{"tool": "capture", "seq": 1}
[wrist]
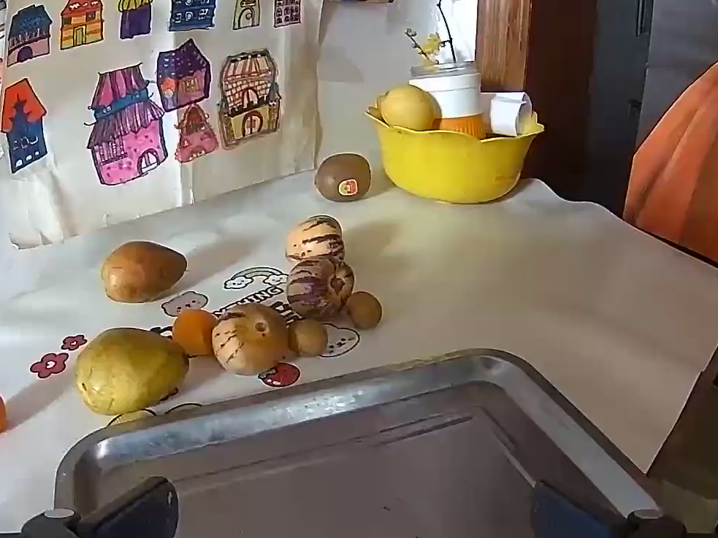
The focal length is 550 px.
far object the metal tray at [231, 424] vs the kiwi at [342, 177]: kiwi
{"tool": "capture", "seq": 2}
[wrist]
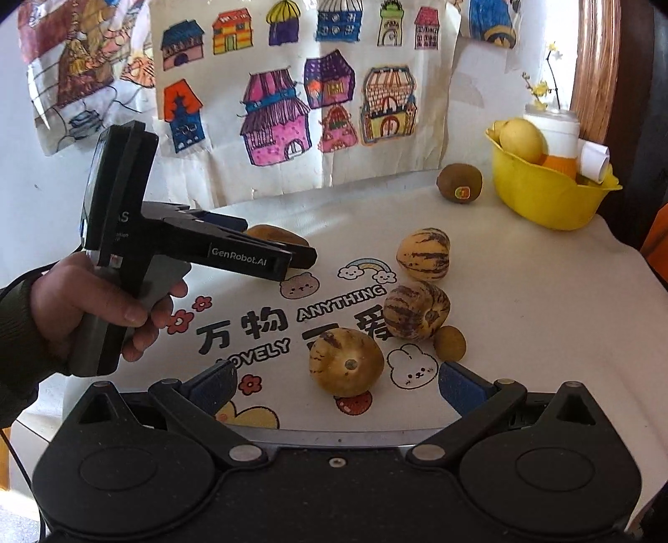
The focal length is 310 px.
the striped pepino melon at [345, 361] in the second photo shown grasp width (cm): 5.1
